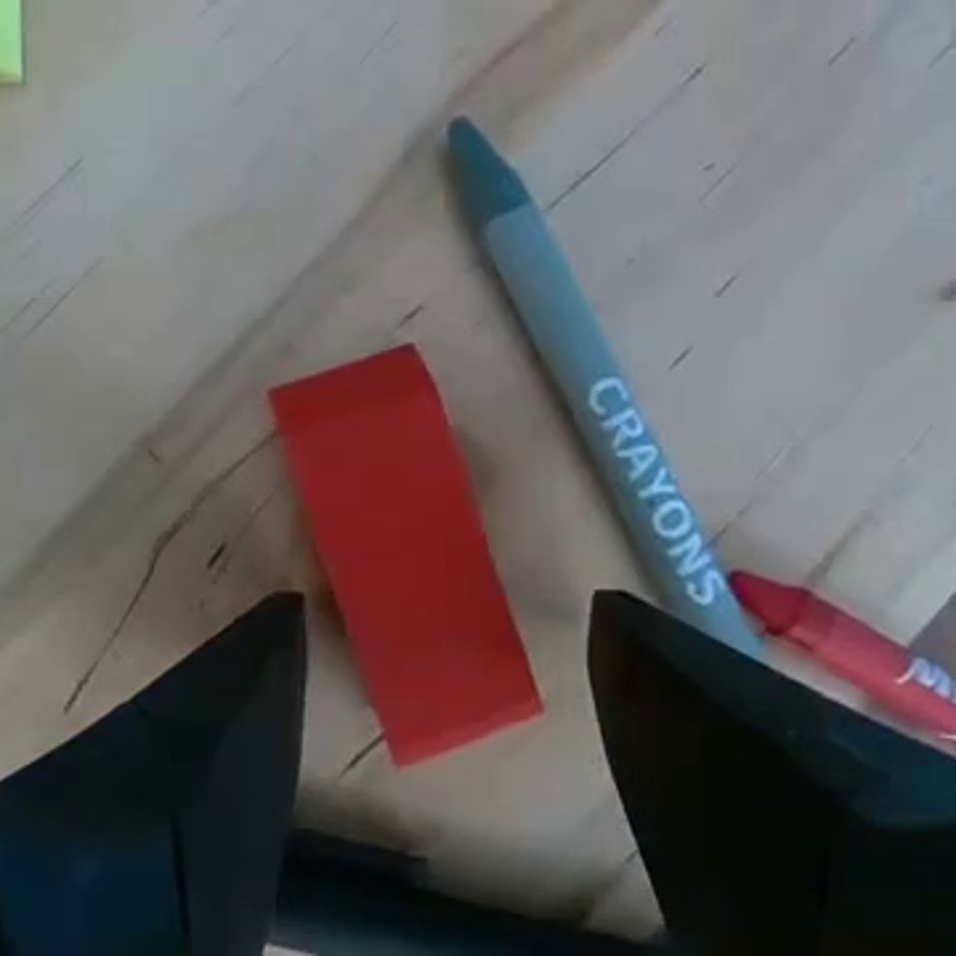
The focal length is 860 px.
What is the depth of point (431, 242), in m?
0.114
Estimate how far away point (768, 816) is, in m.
0.068
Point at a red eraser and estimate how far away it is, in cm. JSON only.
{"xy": [365, 426], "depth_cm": 10.1}
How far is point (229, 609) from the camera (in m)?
0.110
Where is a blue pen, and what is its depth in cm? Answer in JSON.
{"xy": [675, 556], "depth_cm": 11.3}
